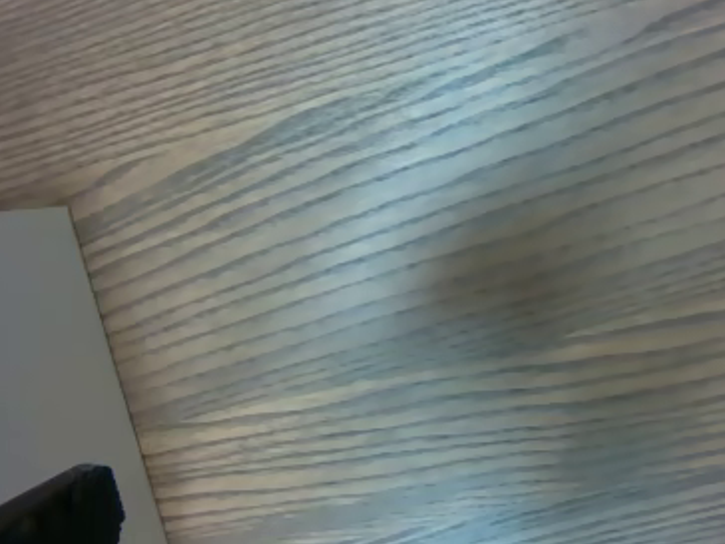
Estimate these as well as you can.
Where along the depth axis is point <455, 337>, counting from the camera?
0.277 m

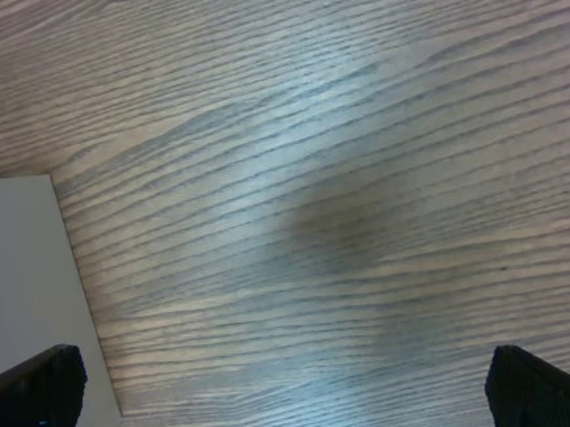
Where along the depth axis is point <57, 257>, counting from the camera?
0.277 m

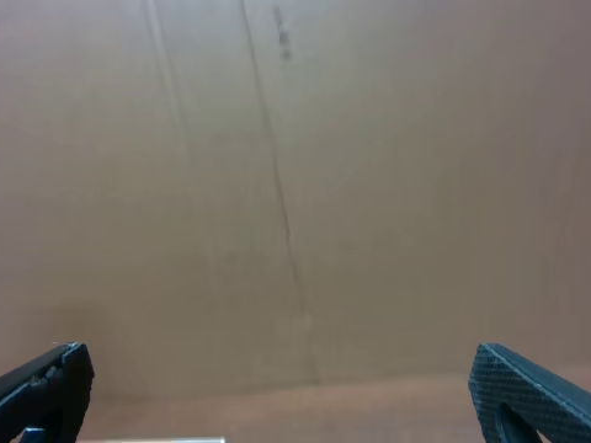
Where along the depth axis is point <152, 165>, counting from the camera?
0.646 m

